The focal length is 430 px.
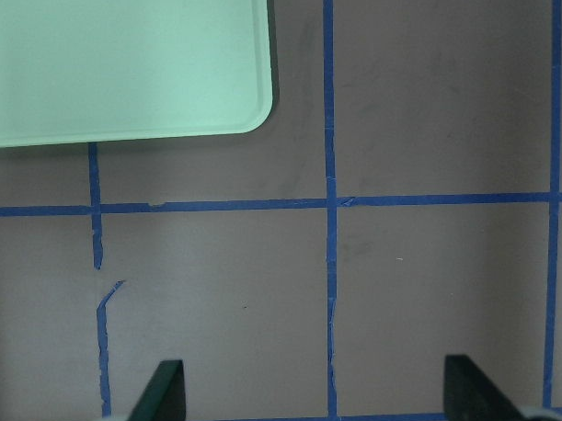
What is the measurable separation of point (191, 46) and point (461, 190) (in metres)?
0.315

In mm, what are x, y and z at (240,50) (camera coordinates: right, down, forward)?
(-41, -162, 431)

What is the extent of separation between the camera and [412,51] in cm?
43.8

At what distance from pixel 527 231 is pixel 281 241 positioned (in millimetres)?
263

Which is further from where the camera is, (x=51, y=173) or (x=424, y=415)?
(x=424, y=415)

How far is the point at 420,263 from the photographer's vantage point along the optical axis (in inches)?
17.92

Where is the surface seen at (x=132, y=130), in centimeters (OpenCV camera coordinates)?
(-15.1, -8.1, 43.5)

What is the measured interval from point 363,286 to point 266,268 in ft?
0.347

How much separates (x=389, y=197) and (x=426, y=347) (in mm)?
168

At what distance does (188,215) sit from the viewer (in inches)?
17.53

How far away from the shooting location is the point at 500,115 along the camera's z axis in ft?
1.462

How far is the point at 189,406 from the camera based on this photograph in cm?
46.0

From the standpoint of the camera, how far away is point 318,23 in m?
0.434

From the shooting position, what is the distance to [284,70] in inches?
17.19

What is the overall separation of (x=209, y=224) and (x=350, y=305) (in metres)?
0.174

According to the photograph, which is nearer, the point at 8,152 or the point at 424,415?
the point at 8,152

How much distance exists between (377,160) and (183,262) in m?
0.230

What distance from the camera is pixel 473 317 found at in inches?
18.16

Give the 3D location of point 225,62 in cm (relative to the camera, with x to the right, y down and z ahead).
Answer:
(-5.6, -14.9, 43.2)

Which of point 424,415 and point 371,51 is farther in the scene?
point 424,415

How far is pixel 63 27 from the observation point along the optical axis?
42.3 cm
